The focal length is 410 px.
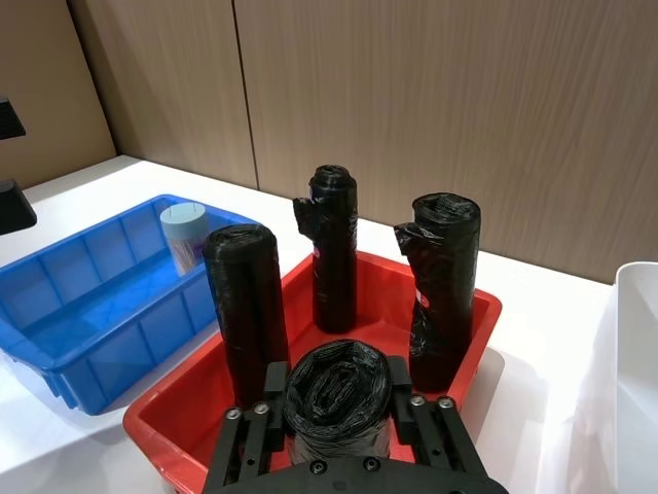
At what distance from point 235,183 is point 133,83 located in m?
0.263

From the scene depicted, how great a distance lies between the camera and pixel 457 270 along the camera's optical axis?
27.3 centimetres

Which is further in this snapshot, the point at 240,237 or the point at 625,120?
the point at 625,120

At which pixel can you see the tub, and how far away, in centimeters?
[186, 235], 43.4 centimeters

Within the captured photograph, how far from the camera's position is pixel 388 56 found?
18.30 inches

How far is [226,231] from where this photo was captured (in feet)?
0.811

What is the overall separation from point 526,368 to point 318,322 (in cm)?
19.5

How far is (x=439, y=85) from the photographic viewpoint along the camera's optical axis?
0.451 m

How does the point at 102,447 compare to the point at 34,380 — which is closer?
the point at 102,447

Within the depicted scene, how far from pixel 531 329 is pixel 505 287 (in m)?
0.069

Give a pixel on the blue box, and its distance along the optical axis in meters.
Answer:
(97,313), 0.429 meters

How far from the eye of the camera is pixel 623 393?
1.087ft

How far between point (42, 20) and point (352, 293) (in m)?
0.714

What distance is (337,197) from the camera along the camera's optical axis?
0.323 metres

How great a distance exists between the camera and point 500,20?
390 mm

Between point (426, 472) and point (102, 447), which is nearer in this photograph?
point (426, 472)

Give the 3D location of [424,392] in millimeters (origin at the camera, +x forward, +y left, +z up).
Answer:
(335, -81, -120)

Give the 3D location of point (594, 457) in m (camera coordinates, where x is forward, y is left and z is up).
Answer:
(0.211, -0.141, -0.110)

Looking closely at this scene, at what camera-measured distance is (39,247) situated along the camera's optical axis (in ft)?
1.832
